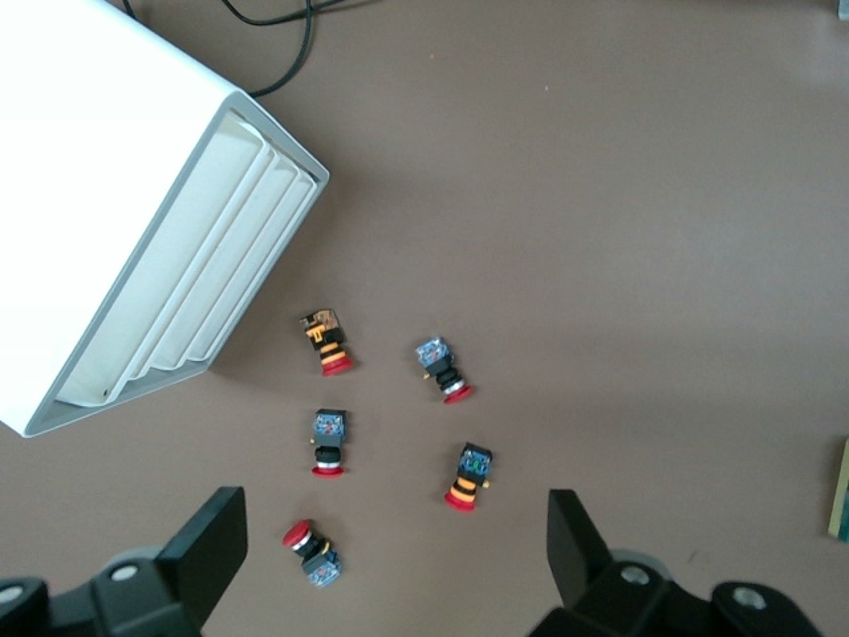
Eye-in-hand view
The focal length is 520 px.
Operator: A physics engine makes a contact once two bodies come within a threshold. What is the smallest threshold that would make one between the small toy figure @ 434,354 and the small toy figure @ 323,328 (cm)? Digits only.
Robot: 8
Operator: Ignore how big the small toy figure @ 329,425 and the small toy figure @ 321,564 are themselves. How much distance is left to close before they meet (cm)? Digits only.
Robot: 6
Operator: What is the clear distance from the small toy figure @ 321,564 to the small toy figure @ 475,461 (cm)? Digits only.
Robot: 15
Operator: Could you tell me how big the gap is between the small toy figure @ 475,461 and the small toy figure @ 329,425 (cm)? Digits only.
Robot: 13
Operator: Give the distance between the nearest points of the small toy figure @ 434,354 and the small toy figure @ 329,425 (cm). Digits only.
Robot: 10
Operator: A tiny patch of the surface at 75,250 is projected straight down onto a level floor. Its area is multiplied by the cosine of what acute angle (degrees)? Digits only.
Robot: 1
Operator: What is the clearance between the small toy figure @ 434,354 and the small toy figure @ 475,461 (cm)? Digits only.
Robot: 5
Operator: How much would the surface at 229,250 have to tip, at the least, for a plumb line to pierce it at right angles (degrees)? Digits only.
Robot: 88
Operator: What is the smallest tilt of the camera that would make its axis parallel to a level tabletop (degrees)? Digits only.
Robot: 86
